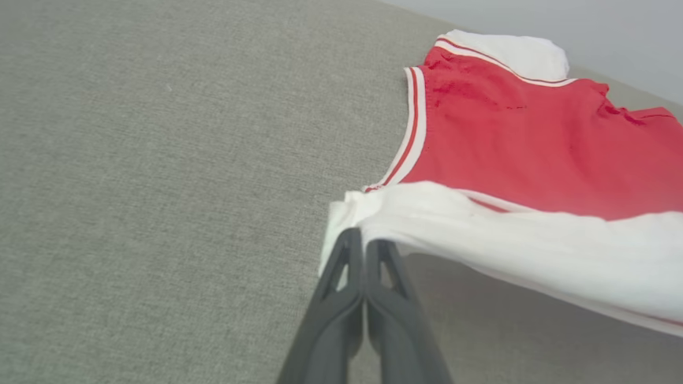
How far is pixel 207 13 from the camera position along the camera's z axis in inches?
14.27

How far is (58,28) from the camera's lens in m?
0.321

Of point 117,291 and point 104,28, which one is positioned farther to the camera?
point 104,28

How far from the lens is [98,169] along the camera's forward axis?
239 mm

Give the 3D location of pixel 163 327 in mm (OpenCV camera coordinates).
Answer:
(-87, 67, 194)

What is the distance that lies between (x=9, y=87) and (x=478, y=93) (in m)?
0.348

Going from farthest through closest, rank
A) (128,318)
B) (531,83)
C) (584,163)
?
(531,83) → (584,163) → (128,318)

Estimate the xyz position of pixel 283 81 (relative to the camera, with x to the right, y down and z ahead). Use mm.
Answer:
(-45, -87, 313)

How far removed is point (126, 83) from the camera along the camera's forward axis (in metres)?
0.286

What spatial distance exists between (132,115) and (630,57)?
0.738m

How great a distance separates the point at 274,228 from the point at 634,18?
2.208 feet

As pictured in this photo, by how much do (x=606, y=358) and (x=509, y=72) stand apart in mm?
262

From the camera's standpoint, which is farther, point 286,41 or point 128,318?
point 286,41

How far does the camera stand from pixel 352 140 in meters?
0.283

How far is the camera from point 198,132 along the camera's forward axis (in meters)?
0.266

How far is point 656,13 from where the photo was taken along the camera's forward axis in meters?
0.553

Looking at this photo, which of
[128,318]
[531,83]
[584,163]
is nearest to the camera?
[128,318]

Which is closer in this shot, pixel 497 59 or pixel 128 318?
pixel 128 318

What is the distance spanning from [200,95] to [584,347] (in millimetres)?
306

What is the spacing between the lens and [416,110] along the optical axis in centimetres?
31.3

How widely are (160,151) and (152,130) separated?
0.065ft

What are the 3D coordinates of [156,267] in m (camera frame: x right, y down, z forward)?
(-0.096, 0.040, 0.209)

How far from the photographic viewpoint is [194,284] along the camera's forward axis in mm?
207
